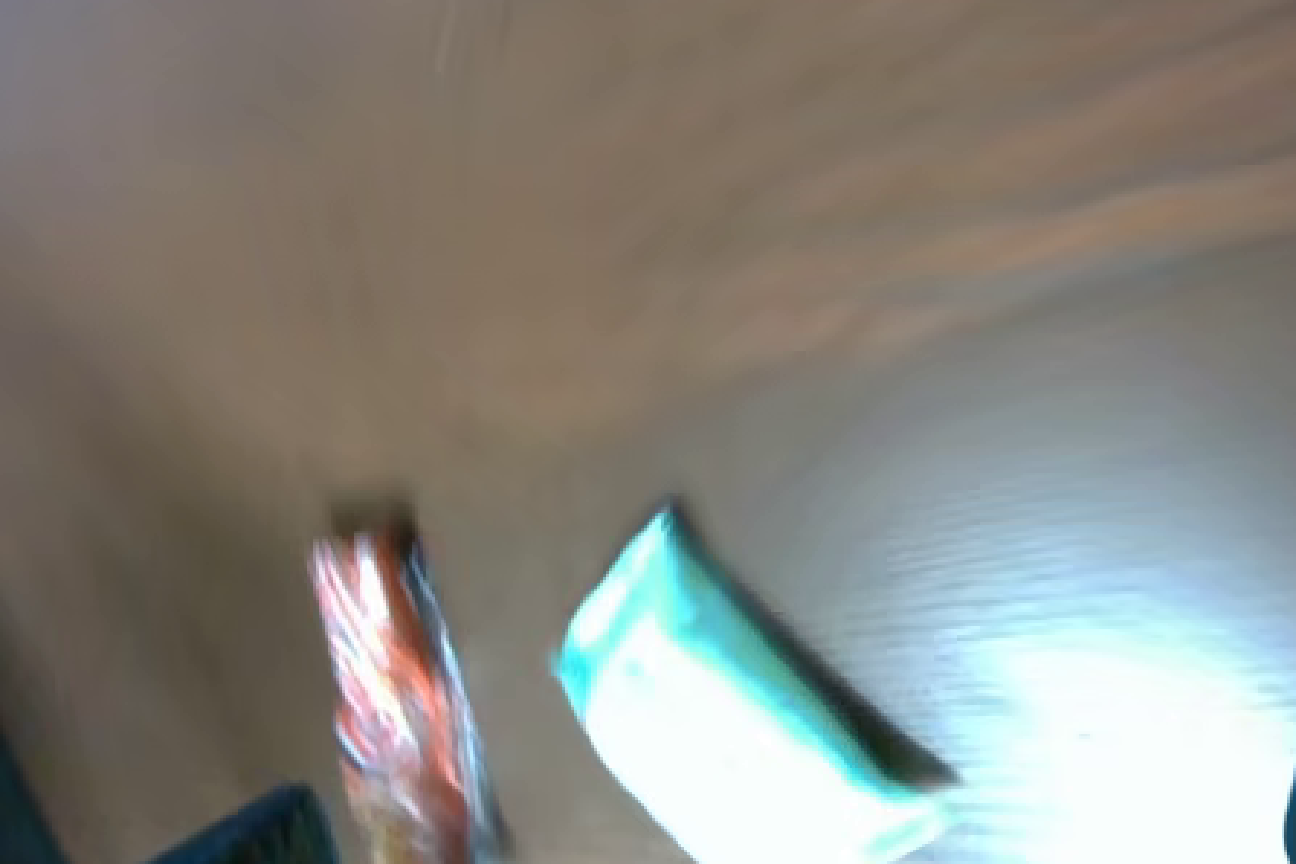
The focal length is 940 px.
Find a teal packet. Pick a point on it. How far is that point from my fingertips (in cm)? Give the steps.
Where the fingertips would meet: pixel (784, 843), depth ≈ 9.5 cm
Teal packet: pixel (732, 749), depth ≈ 29.4 cm
Ahead = object depth - fingertip depth = 29.4 - 9.5 = 19.9 cm
Right of the fingertips ≈ -1.7 cm
Down from the fingertips ≈ 4.4 cm
Distance = √(ahead² + right² + down²) = √(19.9² + (-1.7)² + 4.4²) = 20.5 cm
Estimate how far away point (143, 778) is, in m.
0.49
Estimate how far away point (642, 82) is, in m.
0.28
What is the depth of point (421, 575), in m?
0.37
